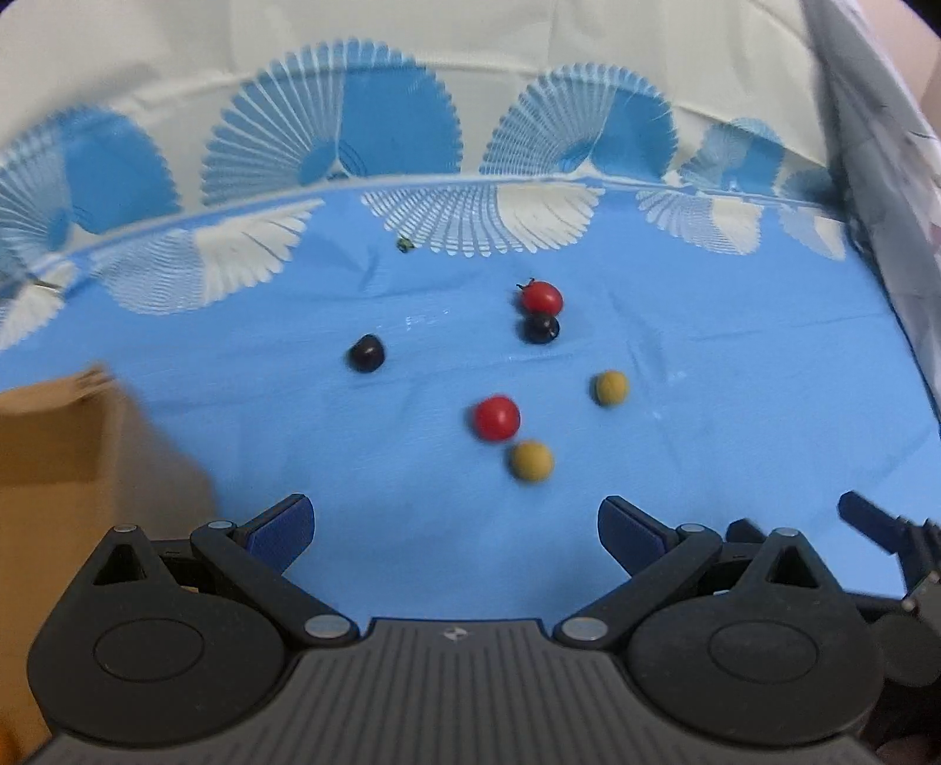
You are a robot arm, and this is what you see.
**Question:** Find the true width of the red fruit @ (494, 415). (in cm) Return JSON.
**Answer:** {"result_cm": 3.1}

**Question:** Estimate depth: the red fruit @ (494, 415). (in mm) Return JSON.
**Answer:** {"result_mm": 284}

